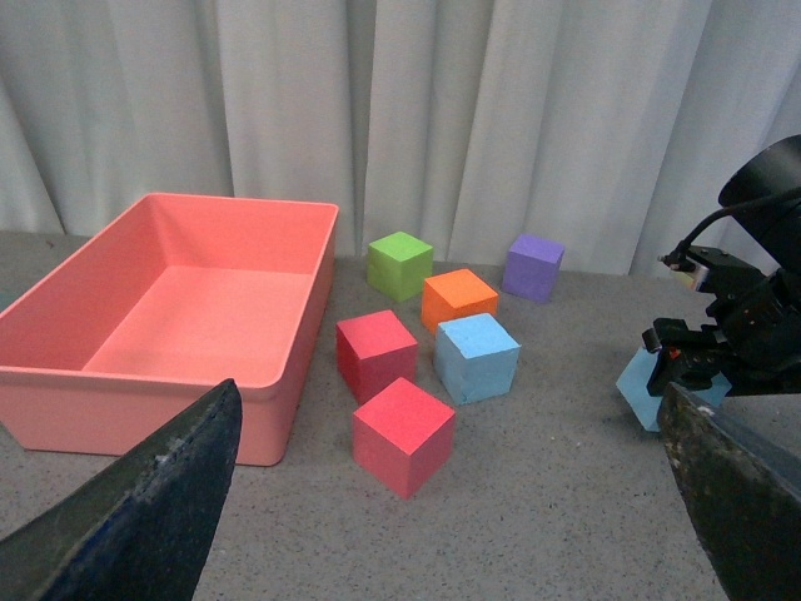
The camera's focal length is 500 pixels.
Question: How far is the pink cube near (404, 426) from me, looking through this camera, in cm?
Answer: 38.7

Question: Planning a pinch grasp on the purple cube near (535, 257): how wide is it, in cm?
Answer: 6.4

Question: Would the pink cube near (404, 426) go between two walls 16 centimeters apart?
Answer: Yep.

